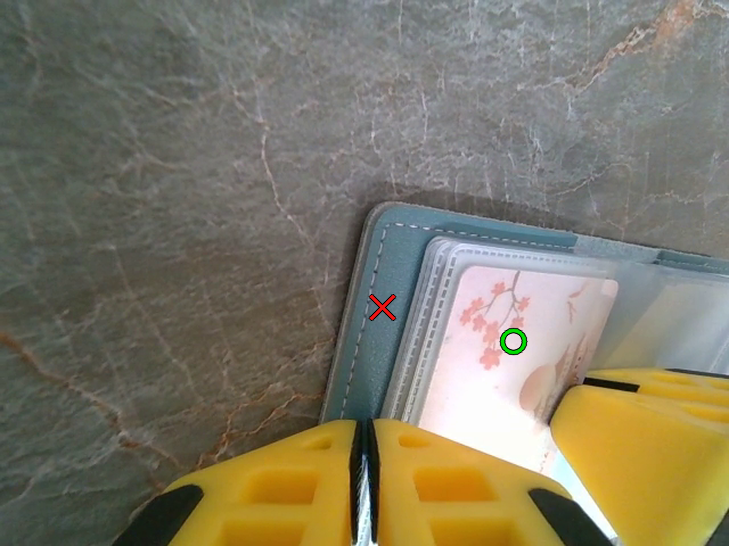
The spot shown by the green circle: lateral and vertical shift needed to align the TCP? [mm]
Right 33 millimeters, up 15 millimeters.
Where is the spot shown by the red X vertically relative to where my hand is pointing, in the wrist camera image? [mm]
Up 29 millimeters.
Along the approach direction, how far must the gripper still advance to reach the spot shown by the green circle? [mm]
Approx. 14 millimeters.
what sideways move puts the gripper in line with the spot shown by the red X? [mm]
Right 3 millimeters.
